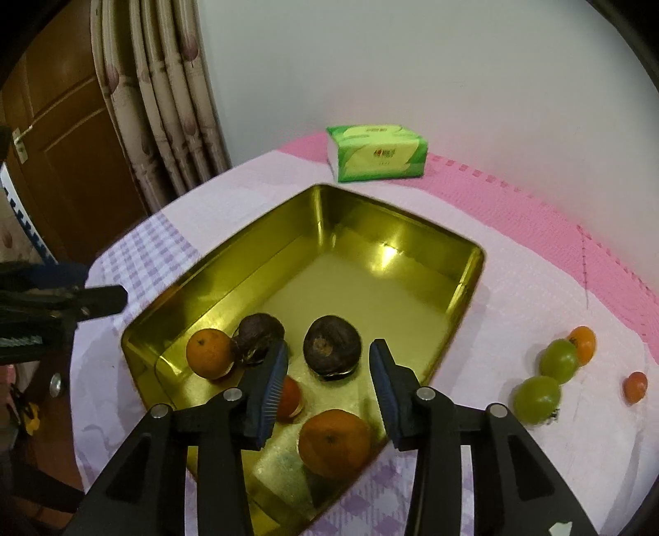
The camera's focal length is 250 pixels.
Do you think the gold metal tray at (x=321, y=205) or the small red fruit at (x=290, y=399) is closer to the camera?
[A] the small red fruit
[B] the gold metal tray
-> A
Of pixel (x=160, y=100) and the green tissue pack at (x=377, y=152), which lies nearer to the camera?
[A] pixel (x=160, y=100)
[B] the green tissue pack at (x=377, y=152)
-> B
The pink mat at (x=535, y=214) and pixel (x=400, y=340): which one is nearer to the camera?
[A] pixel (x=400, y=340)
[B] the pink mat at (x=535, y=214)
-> A
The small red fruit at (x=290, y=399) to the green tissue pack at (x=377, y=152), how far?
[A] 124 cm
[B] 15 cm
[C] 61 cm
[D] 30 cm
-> D
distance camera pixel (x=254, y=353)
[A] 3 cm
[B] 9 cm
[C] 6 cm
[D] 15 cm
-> D
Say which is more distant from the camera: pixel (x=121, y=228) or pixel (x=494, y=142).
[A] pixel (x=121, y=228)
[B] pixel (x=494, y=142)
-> A
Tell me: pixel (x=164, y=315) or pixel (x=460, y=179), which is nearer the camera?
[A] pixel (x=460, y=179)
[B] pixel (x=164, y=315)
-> B
